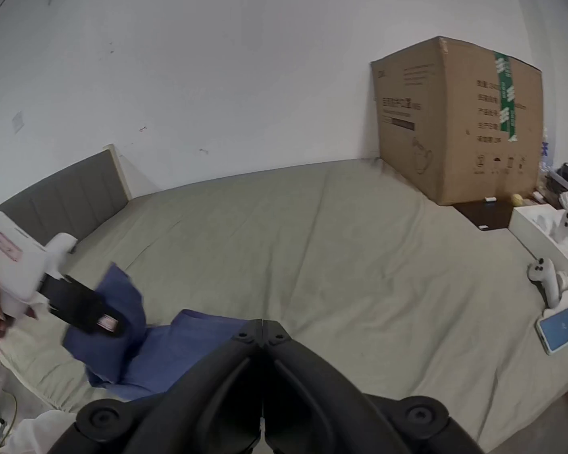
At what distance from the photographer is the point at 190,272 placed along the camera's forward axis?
499 millimetres

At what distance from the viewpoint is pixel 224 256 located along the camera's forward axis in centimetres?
53.9

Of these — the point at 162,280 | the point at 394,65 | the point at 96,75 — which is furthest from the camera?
the point at 96,75

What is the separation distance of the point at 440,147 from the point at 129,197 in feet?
5.279

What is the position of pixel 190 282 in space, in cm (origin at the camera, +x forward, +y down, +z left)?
(46.7, 12.4, 20.4)

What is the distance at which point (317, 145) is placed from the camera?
1.134 m

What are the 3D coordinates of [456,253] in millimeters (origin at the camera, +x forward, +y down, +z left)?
(418, 59, -386)

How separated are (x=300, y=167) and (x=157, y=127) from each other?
0.830m

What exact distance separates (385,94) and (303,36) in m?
0.473

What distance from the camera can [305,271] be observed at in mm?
458

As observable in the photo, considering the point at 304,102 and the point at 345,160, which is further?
the point at 345,160

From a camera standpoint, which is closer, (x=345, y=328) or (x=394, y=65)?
(x=345, y=328)

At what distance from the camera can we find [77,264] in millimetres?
604

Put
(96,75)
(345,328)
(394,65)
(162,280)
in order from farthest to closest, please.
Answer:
(96,75), (394,65), (162,280), (345,328)

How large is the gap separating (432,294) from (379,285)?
102 millimetres

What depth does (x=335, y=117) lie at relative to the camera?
106.0 cm

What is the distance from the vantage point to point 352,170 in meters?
0.969

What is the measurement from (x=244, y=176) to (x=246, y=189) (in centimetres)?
21.2

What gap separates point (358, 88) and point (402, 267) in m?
0.955

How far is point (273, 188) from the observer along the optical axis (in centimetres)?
90.2

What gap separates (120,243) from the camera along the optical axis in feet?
2.259

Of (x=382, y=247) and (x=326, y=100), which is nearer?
(x=382, y=247)

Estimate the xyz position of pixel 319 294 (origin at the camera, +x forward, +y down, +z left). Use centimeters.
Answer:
(39.8, 12.1, -6.5)
